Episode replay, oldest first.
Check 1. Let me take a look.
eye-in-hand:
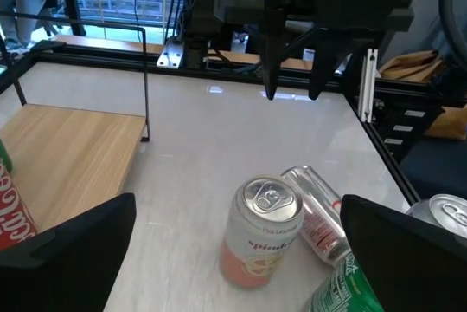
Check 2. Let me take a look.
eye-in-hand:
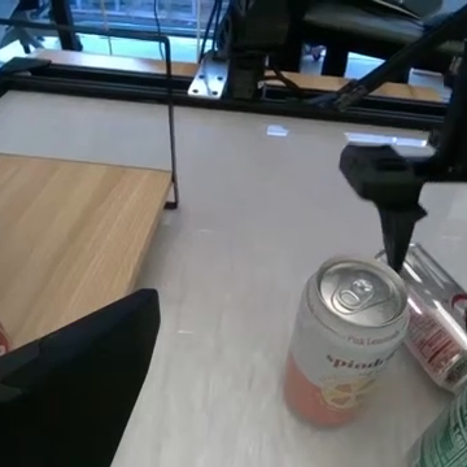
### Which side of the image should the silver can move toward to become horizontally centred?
left

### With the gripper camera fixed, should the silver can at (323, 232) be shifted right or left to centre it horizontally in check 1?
left

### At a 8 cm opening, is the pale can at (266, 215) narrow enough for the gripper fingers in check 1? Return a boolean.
true

